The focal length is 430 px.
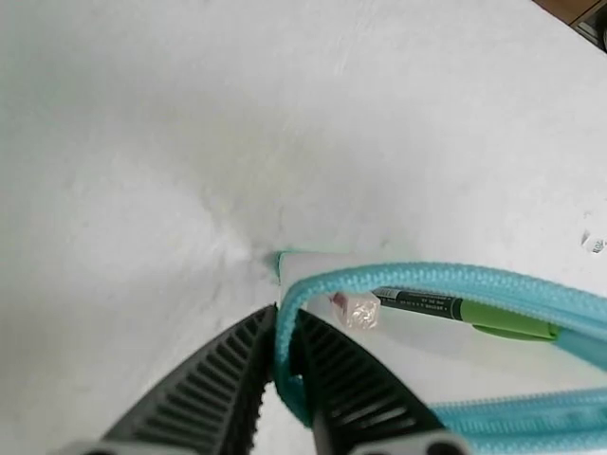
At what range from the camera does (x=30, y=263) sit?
0.27m

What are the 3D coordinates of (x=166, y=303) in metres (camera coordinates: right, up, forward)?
(-0.091, -0.050, 0.286)

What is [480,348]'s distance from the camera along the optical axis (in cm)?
32.2

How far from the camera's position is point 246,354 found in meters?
0.11

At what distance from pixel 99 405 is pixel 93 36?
9.65 inches

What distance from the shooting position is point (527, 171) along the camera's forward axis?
1.123ft

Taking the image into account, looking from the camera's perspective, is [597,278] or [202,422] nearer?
[202,422]

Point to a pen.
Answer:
(427, 306)

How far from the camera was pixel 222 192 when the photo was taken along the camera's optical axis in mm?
299

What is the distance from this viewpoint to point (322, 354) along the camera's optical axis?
111 millimetres

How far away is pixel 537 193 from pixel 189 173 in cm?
26.9

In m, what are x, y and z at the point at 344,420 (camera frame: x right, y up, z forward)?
(0.008, -0.039, 0.088)

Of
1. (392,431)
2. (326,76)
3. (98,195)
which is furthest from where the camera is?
(326,76)

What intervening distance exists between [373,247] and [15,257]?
0.24 meters

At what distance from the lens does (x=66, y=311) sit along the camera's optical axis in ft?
0.90

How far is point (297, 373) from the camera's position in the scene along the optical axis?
0.394 ft

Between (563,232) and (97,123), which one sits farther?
(563,232)

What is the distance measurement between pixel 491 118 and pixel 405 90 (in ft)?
0.24
